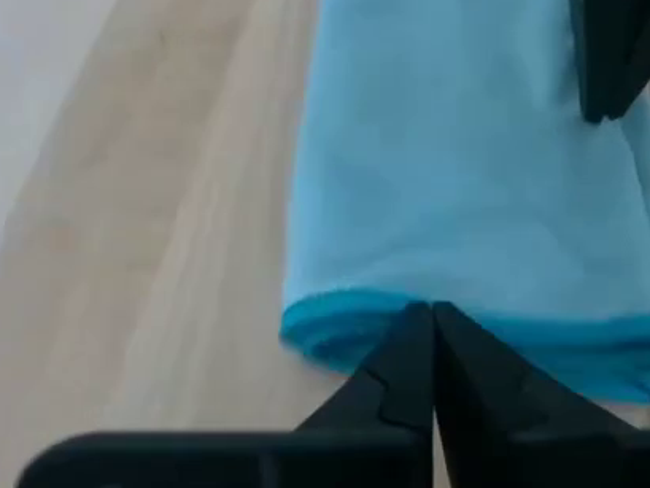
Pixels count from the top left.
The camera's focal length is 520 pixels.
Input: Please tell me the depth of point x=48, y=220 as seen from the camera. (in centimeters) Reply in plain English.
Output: Point x=48, y=220 appears at a camera distance of 15.8 cm.
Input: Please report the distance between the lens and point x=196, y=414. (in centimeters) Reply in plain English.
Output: The z-distance from the camera to point x=196, y=414 is 13.4 cm.
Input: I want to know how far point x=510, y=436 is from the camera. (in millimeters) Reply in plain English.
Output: Point x=510, y=436 has a depth from the camera of 56 mm.
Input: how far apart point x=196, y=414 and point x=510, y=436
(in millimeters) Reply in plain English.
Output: Point x=196, y=414 and point x=510, y=436 sit about 97 mm from each other.
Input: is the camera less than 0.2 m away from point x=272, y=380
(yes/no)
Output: yes
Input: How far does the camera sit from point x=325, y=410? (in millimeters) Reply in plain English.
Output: From where the picture was taken, point x=325, y=410 is about 64 mm away.
